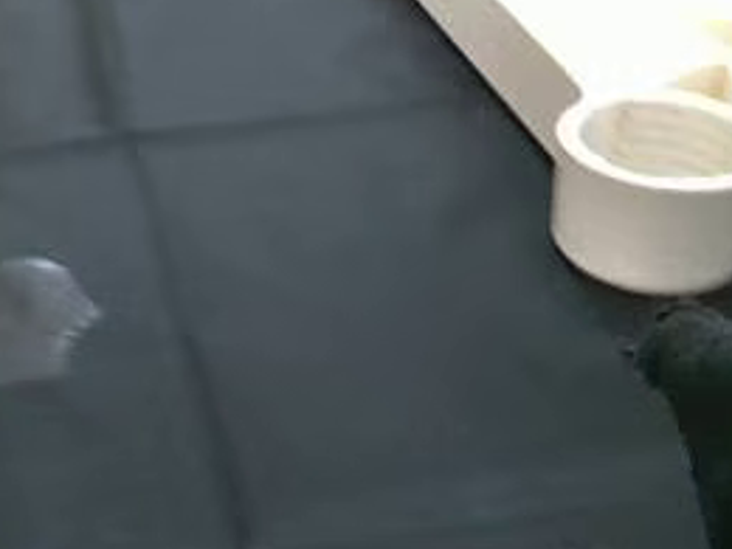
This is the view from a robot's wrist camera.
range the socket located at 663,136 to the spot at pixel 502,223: 5.3 centimeters.
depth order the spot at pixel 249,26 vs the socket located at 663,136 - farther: The spot at pixel 249,26.
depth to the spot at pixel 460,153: 38.8 centimeters.
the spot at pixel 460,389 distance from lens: 28.5 centimeters.
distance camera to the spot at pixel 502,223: 35.0 centimeters.
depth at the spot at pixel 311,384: 28.7 centimeters.
